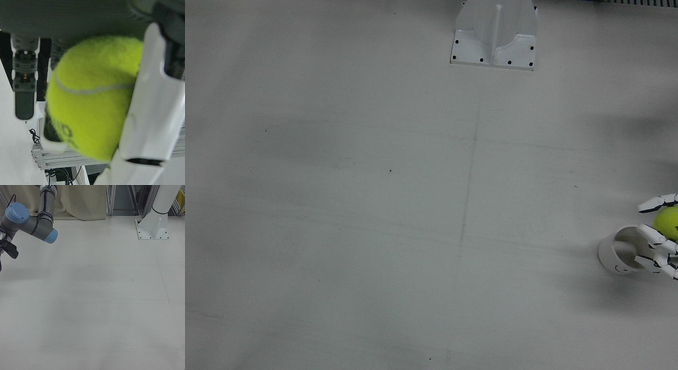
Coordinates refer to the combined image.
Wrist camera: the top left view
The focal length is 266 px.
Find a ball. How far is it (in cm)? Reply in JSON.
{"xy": [90, 102], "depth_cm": 10.0}
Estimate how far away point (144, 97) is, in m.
0.080
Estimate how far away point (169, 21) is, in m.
0.067
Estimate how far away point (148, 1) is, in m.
0.073
